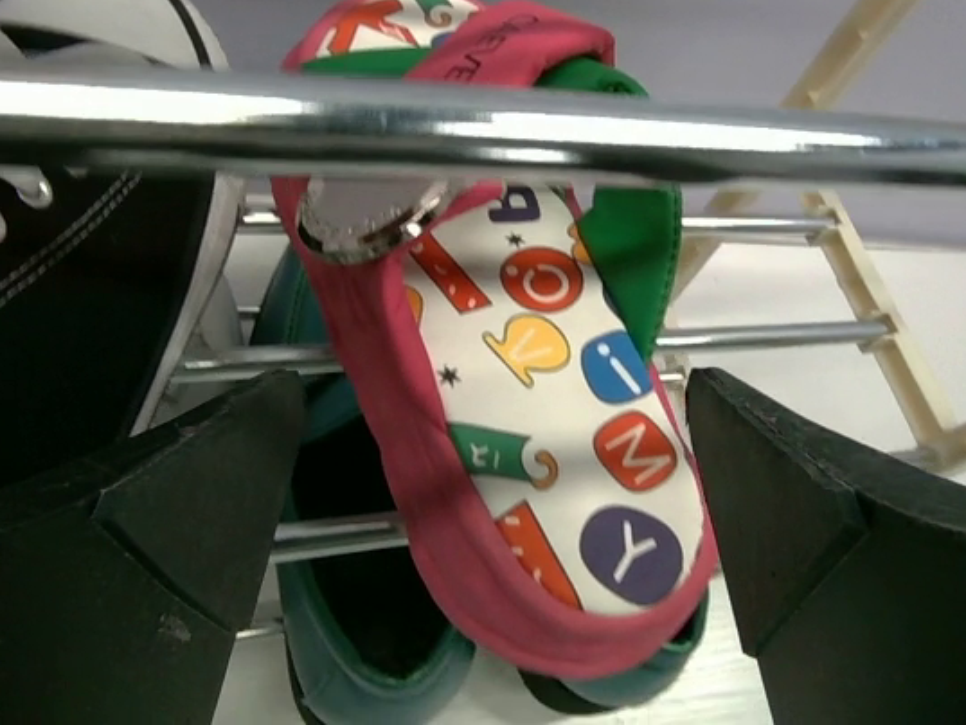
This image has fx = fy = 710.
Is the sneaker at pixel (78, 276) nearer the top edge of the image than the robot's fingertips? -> Yes.
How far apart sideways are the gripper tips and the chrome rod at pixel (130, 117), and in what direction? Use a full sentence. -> Measured sideways from the fingers, the position of the chrome rod at pixel (130, 117) is 1.2 inches to the left.
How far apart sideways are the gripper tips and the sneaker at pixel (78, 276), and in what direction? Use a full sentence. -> Measured sideways from the fingers, the position of the sneaker at pixel (78, 276) is 4.1 inches to the left.
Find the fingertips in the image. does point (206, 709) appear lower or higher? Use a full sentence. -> In the image, point (206, 709) appears lower than the fingertips.
